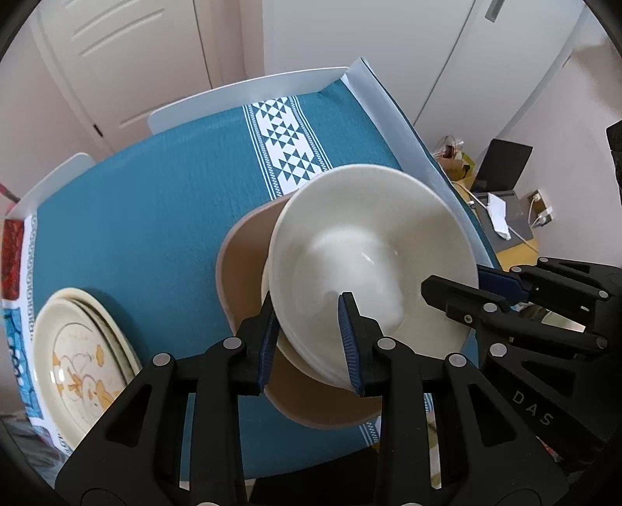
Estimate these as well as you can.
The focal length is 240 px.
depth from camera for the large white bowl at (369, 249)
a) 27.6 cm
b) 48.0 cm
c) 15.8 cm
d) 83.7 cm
c) 15.8 cm
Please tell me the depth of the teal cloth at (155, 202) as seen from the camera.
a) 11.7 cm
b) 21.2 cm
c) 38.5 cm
b) 21.2 cm
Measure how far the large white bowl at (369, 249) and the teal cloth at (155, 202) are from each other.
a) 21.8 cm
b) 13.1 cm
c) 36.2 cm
a) 21.8 cm
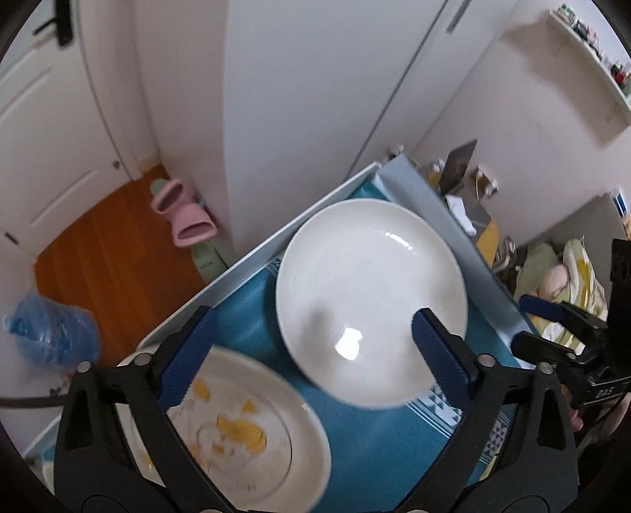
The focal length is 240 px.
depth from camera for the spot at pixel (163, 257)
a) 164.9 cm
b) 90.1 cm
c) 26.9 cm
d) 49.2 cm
b) 90.1 cm
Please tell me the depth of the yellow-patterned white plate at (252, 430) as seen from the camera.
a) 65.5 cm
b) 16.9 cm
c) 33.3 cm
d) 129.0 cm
b) 16.9 cm
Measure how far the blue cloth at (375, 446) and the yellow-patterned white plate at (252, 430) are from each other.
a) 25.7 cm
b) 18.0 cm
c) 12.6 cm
c) 12.6 cm
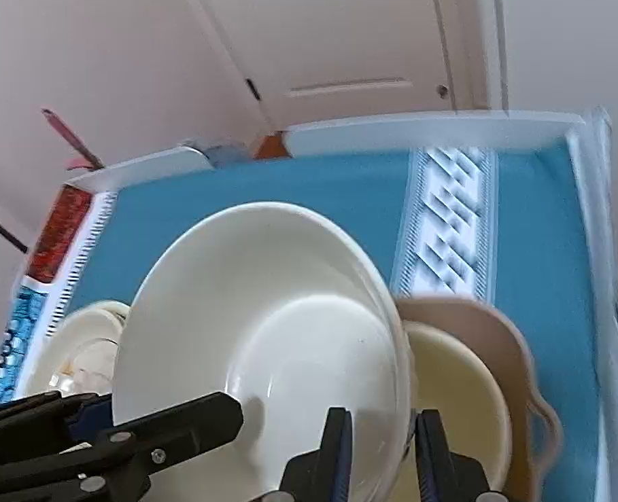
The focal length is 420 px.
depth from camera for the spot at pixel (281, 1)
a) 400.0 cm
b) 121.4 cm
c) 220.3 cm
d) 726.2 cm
b) 121.4 cm
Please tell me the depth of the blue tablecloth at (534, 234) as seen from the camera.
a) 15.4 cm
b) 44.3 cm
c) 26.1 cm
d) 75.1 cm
c) 26.1 cm
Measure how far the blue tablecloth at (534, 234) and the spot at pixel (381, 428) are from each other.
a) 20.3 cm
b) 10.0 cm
a) 20.3 cm
